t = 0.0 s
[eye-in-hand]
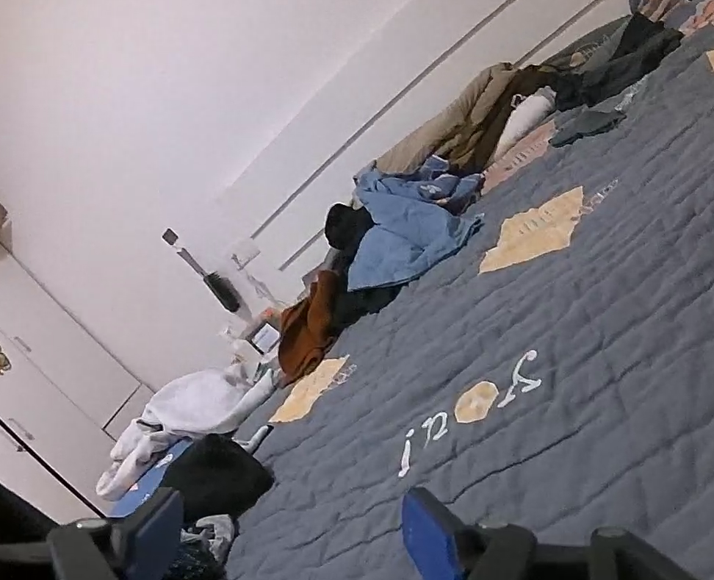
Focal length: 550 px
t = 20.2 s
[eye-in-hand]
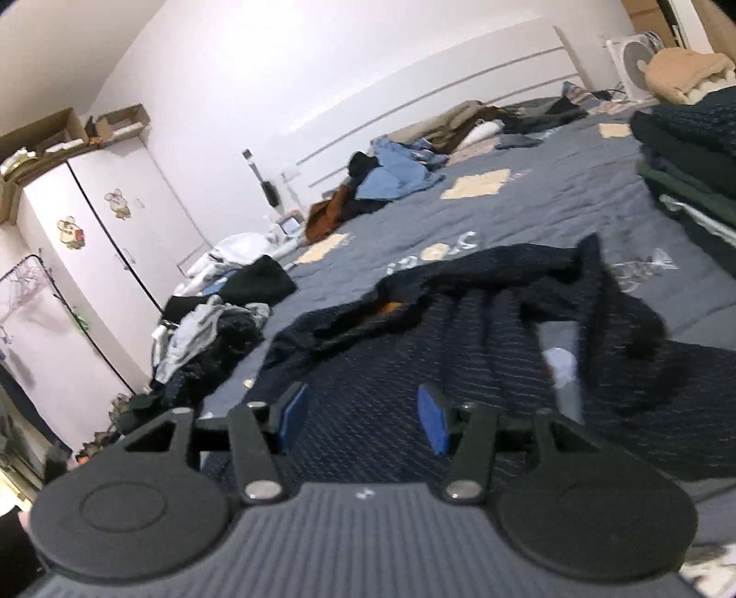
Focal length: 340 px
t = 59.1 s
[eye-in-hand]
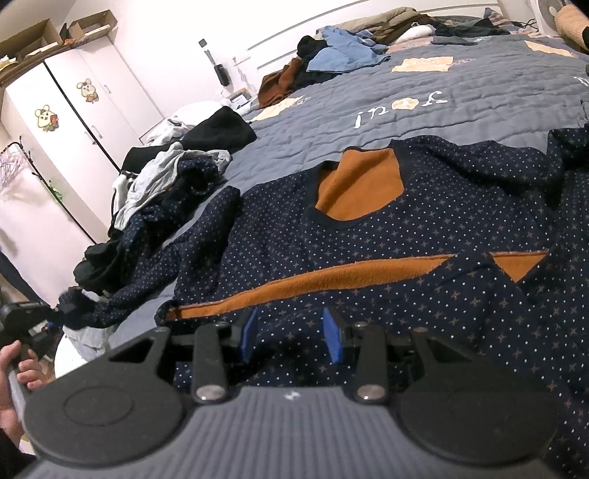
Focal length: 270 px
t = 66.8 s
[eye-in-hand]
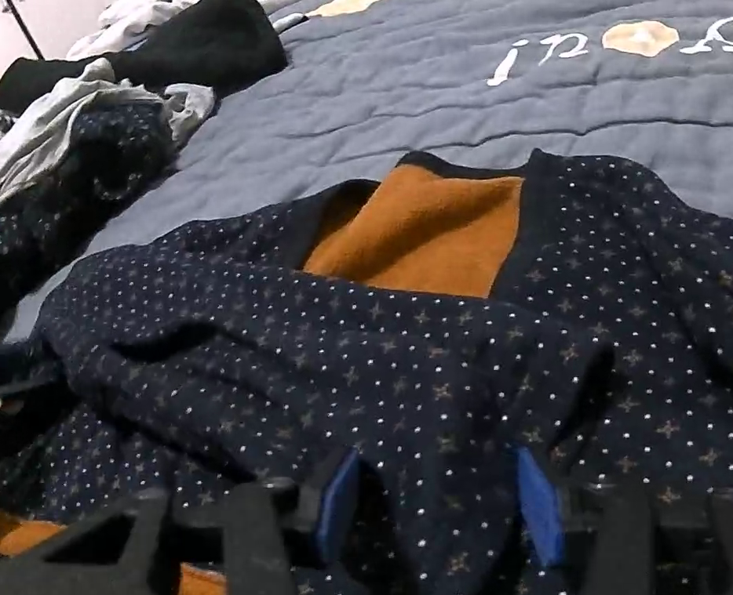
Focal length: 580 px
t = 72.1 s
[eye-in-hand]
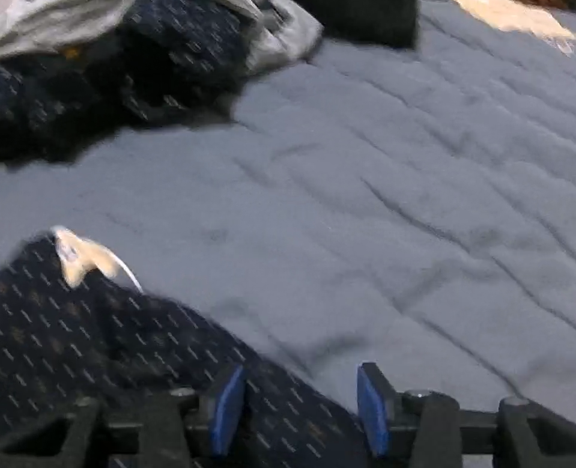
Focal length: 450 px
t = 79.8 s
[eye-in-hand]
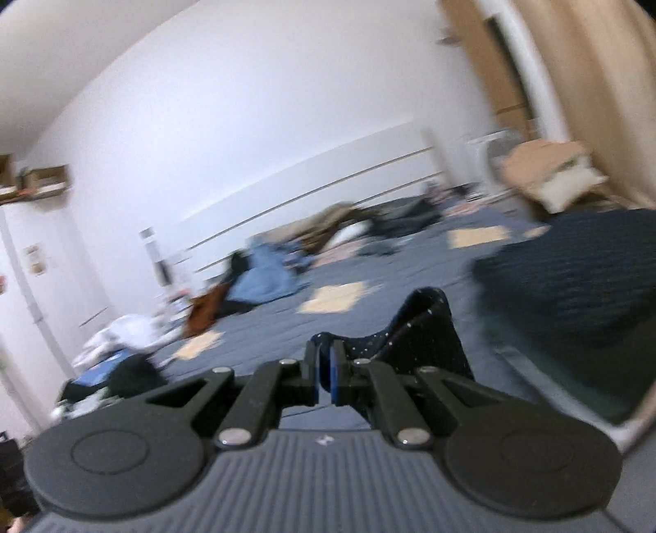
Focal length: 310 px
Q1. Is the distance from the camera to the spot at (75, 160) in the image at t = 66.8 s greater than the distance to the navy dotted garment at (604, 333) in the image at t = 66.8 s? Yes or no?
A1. Yes

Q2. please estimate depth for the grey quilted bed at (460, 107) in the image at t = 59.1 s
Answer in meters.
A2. 0.36 m

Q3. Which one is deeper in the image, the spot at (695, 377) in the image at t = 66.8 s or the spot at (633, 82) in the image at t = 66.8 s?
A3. The spot at (633, 82) in the image at t = 66.8 s

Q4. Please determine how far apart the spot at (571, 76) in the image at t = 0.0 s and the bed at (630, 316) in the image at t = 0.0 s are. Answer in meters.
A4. 1.09 m

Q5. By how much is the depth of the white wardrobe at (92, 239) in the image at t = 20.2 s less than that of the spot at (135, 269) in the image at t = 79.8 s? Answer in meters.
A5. 0.42 m

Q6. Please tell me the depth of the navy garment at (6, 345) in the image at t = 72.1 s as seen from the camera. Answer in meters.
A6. 0.15 m

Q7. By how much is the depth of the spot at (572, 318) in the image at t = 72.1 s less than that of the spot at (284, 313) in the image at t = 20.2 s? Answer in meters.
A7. 0.60 m

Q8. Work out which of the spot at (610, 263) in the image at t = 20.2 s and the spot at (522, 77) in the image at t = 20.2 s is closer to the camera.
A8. The spot at (610, 263) in the image at t = 20.2 s

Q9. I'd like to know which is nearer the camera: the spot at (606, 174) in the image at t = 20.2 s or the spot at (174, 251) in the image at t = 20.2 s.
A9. The spot at (606, 174) in the image at t = 20.2 s

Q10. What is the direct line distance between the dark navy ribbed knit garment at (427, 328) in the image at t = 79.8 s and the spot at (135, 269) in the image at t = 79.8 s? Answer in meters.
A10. 2.51 m

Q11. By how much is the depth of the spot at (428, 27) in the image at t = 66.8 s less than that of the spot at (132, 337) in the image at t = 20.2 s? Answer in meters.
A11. 1.31 m

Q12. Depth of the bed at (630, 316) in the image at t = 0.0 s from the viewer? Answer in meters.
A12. 0.47 m

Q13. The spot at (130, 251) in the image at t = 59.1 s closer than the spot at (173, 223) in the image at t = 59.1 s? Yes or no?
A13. Yes

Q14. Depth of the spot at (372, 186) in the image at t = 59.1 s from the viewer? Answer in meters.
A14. 0.31 m

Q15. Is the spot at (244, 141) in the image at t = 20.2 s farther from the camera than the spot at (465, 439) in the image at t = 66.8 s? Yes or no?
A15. Yes

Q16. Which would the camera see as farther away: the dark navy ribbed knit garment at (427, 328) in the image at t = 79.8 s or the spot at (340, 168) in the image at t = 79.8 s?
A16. The spot at (340, 168) in the image at t = 79.8 s

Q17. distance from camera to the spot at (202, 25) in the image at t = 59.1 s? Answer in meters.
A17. 1.48 m

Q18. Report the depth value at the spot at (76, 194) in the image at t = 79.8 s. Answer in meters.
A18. 1.94 m

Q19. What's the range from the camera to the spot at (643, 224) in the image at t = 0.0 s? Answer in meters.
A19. 0.58 m

